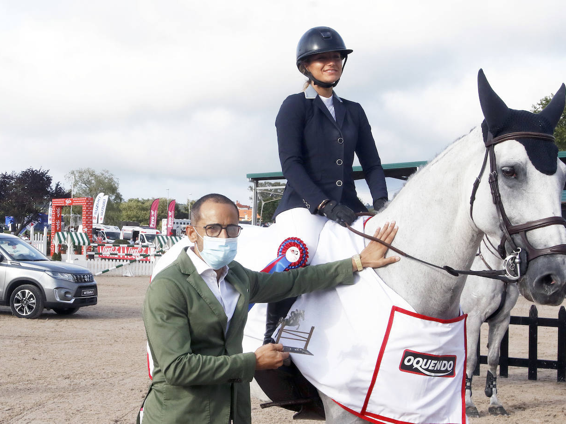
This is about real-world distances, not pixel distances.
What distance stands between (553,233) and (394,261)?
80 centimetres

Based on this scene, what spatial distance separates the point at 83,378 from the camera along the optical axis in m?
6.83

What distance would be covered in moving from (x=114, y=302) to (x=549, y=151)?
13824 millimetres

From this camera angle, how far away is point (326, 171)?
320 centimetres

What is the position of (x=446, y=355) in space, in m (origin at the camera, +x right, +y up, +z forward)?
(0.83, -0.73, 2.65)

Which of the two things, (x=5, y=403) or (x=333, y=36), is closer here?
(x=333, y=36)

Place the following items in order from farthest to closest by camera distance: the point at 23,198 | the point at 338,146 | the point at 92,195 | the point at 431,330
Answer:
the point at 92,195 → the point at 23,198 → the point at 338,146 → the point at 431,330

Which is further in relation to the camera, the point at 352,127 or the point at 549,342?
the point at 549,342

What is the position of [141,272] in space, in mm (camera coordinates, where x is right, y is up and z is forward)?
(-6220, -2652, 22796)

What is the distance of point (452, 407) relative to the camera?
8.87 feet

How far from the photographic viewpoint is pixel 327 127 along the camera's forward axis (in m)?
3.23

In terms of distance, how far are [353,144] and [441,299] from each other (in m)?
1.16

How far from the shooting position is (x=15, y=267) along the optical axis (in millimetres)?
11269

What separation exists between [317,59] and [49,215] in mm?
35129

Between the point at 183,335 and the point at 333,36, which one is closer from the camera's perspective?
the point at 183,335

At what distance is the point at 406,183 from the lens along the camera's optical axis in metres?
3.00

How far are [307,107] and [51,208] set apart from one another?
29.6 metres

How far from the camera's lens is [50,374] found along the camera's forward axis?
6.96 meters

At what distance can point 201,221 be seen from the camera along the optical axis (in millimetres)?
2468

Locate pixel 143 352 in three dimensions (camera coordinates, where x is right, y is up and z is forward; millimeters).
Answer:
(-2344, -2355, 8705)

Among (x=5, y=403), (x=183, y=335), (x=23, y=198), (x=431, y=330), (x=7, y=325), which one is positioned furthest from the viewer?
(x=23, y=198)

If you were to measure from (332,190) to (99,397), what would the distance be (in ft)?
14.4

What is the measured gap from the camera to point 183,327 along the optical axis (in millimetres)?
2219
